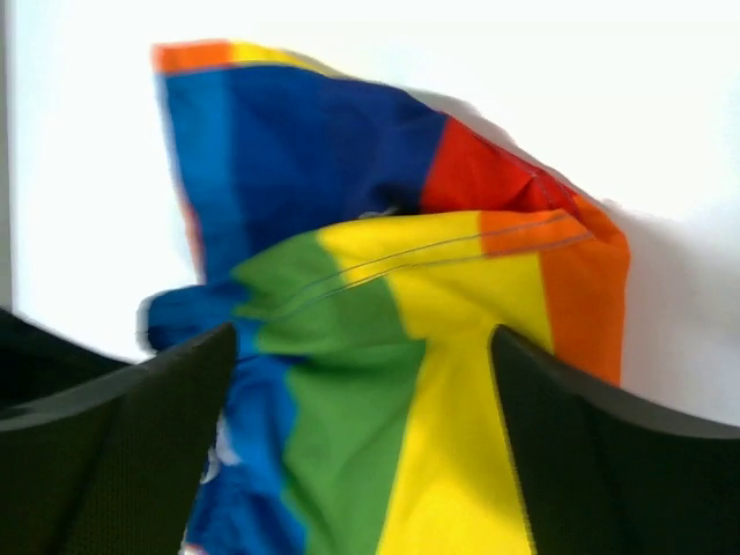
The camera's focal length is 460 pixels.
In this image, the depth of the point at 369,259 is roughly 17.6cm.
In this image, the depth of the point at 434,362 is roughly 18.2cm.
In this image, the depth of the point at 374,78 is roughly 20.7cm.
